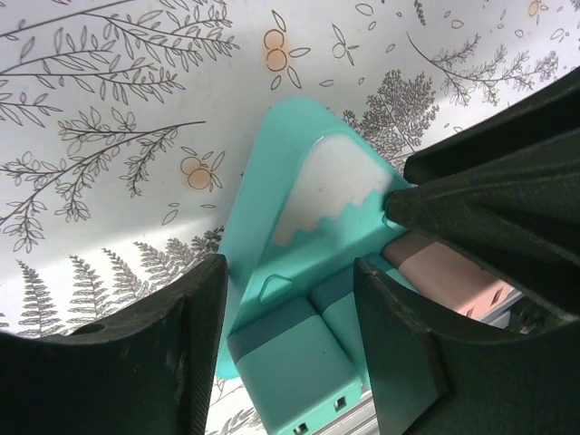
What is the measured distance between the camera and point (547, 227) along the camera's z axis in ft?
0.381

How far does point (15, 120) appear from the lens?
0.401ft

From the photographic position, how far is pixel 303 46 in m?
0.155

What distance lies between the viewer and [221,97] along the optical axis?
14.9cm

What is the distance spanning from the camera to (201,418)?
111 mm

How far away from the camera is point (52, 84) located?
4.82 inches

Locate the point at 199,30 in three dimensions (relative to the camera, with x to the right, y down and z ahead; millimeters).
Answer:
(-33, -72, 135)

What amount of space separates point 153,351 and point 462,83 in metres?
0.211

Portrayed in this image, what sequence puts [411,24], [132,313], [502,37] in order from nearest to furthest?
[132,313], [411,24], [502,37]

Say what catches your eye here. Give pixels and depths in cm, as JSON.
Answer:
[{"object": "end teal plug", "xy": [290, 362], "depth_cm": 14.2}]

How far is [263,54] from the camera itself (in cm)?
14.9

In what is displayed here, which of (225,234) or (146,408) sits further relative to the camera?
(225,234)

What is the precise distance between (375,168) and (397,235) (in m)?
0.046

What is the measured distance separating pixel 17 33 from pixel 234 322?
0.128m

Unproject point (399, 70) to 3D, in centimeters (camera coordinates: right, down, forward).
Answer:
(5.8, -7.6, 18.1)

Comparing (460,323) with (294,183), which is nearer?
(460,323)

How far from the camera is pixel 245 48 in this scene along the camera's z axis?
0.145 m

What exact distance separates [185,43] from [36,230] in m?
0.094
